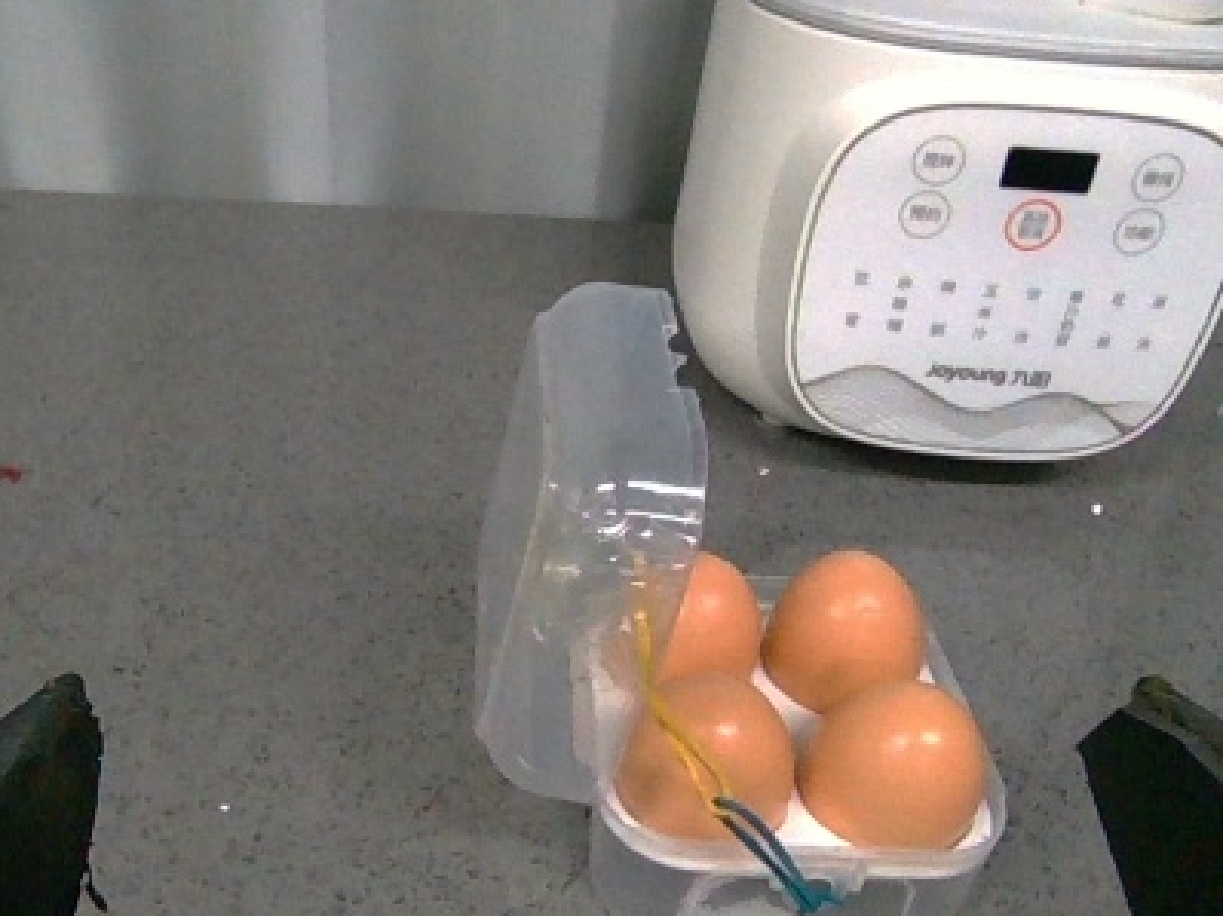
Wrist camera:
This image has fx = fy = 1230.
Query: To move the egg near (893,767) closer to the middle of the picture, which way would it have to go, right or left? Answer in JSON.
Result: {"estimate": "left"}
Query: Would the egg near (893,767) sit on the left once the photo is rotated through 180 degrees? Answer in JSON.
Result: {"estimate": "yes"}
